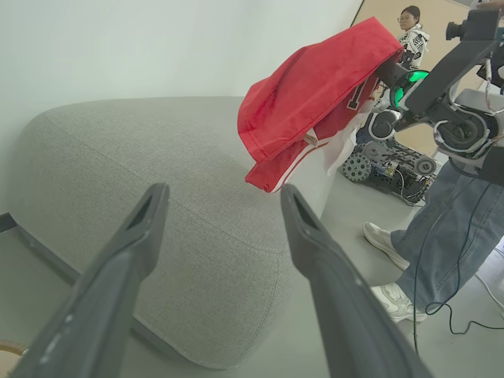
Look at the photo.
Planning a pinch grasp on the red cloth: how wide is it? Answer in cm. 10.8
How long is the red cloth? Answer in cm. 20.0
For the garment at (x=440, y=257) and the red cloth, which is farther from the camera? garment
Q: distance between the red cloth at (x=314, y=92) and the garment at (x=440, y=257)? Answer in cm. 77.3
